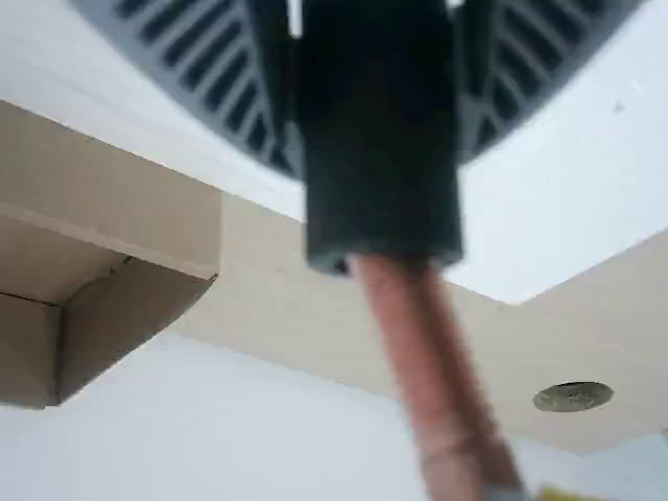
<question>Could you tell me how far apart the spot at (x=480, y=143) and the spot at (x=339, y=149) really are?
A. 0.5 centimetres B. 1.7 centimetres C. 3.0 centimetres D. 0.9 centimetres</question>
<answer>C</answer>
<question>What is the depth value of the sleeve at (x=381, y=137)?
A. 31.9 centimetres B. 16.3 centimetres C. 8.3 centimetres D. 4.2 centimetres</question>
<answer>C</answer>
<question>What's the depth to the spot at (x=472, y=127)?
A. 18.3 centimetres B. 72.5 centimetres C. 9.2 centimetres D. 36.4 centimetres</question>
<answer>C</answer>
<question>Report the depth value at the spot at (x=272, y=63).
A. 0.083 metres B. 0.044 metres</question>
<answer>A</answer>
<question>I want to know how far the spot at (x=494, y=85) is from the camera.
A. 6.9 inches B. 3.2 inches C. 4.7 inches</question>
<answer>B</answer>
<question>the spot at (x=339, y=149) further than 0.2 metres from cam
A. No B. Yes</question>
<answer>A</answer>
